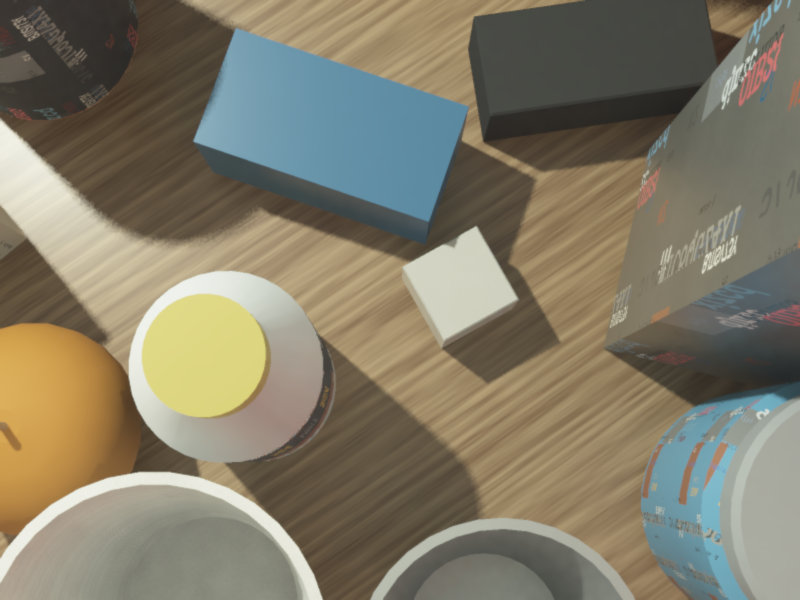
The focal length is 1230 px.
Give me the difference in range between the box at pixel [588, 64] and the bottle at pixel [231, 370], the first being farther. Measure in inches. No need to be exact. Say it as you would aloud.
four inches
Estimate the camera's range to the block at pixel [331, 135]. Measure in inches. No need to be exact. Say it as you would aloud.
fifteen inches
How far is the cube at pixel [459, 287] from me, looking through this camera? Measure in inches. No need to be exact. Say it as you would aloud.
sixteen inches
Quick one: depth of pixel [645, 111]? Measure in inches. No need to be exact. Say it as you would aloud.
seventeen inches
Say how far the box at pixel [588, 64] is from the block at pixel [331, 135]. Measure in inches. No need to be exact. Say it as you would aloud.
three inches
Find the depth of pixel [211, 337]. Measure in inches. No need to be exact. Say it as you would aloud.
twelve inches
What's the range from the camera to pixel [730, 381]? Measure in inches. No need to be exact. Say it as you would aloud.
sixteen inches
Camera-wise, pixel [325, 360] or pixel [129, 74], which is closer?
pixel [325, 360]
